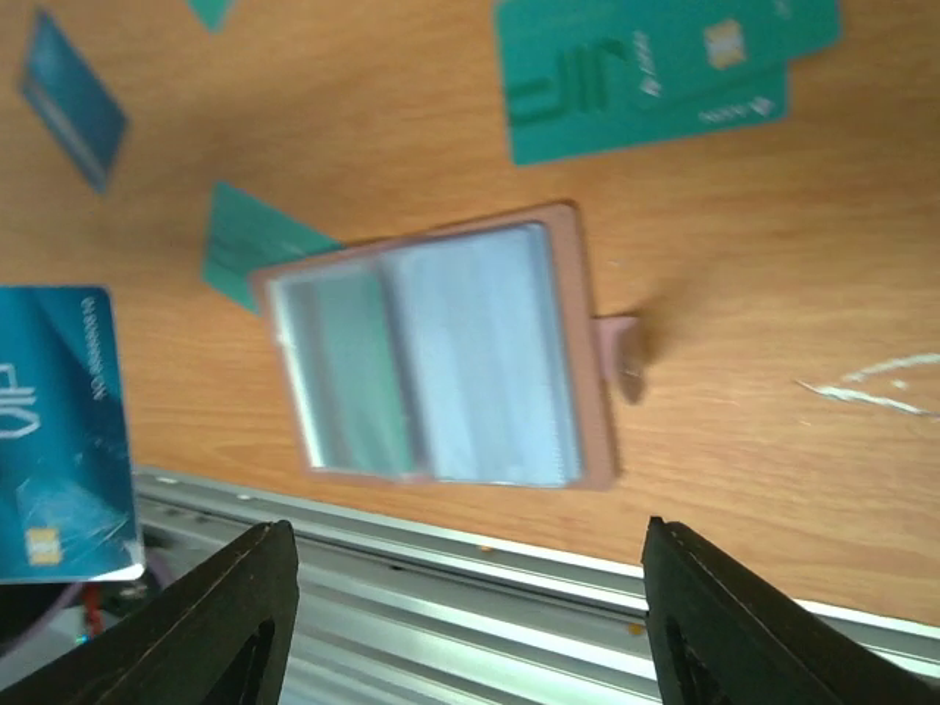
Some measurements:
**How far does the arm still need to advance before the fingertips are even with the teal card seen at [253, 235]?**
192 millimetres

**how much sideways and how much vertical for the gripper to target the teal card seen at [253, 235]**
left: 101 millimetres; up: 2 millimetres

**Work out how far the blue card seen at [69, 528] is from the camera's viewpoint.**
162 millimetres

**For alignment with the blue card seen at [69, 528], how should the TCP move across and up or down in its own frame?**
left: 113 millimetres; down: 44 millimetres

